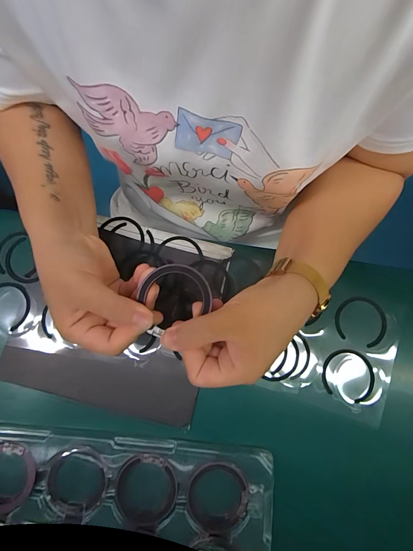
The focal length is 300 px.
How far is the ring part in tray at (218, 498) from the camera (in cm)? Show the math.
Opposite edges: (219, 461), (220, 535)
True span ≈ 6.9 cm
Span in pixels = sqrt((220 - 219)^2 + (535 - 461)^2) = 74 px
Depth = focal length * true span / span in pixels = 300 * 6.9 / 74 = 28.0 cm
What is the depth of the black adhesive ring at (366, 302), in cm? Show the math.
Opposite edges: (334, 322), (386, 322)
True span ≈ 5.6 cm
Span in pixels = 386 - 334 = 52 px
Depth = focal length * true span / span in pixels = 300 * 5.6 / 52 = 32.3 cm
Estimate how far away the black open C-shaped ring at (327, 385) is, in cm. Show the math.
Opposite edges: (354, 350), (354, 403)
True span ≈ 5.5 cm
Span in pixels = 403 - 350 = 53 px
Depth = focal length * true span / span in pixels = 300 * 5.5 / 53 = 31.1 cm
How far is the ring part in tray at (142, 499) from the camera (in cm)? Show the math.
Opposite edges: (150, 454), (151, 533)
True span ≈ 7.3 cm
Span in pixels = sqrt((151 - 150)^2 + (533 - 454)^2) = 79 px
Depth = focal length * true span / span in pixels = 300 * 7.3 / 79 = 27.7 cm
